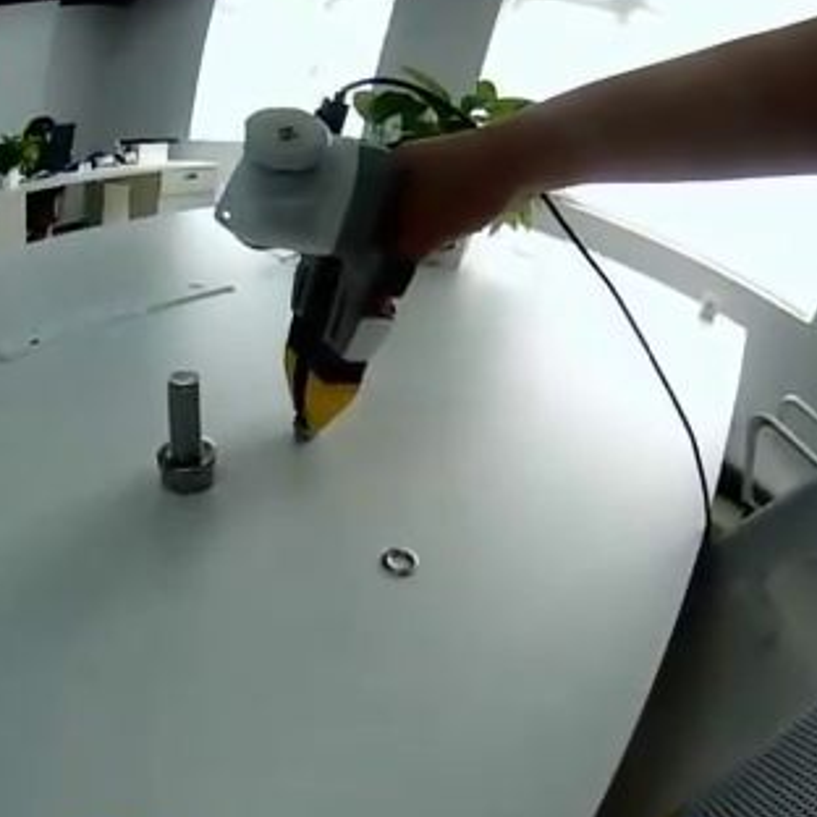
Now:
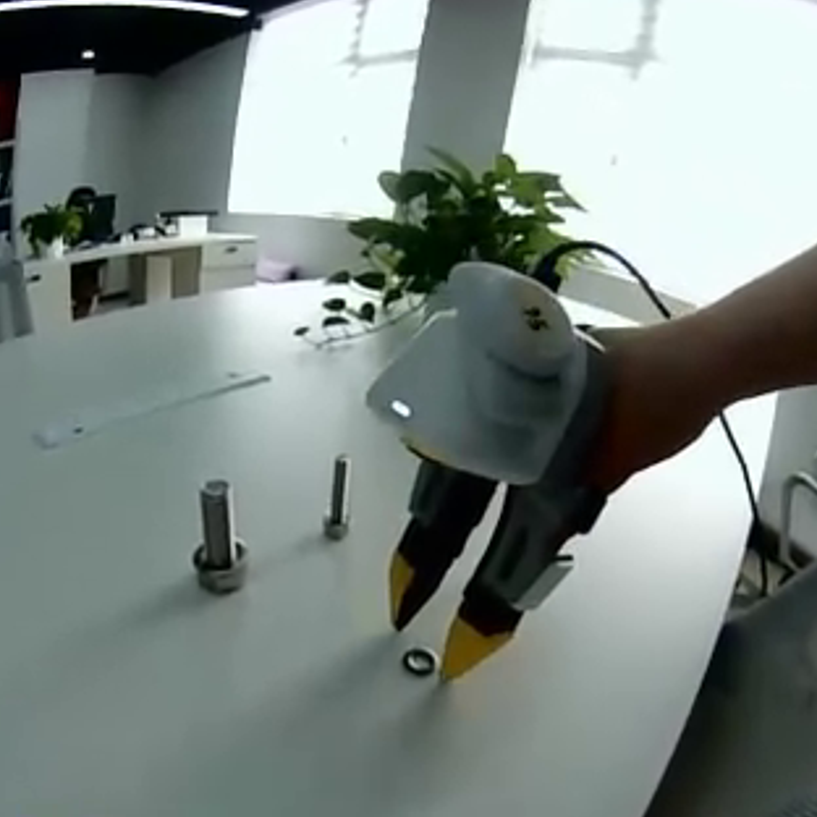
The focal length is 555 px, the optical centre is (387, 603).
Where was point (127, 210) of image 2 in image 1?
[86, 140]
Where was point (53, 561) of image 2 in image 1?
[8, 469]
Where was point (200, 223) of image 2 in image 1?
[160, 151]
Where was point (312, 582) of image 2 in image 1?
[284, 481]
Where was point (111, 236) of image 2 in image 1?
[68, 165]
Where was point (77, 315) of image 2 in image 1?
[32, 240]
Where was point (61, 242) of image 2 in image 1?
[17, 172]
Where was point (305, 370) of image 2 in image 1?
[269, 282]
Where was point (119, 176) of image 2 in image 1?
[80, 107]
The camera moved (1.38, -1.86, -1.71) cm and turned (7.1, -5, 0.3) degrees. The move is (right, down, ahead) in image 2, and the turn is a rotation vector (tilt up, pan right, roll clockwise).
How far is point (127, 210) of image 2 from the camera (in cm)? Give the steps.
Match in image 1: (86, 140)
Lens distortion: too large to triangulate
Estimated depth ≈ 378.0 cm
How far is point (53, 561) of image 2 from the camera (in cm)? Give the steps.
Match in image 1: (8, 469)
Lens distortion: too large to triangulate
Estimated depth ≈ 33.7 cm
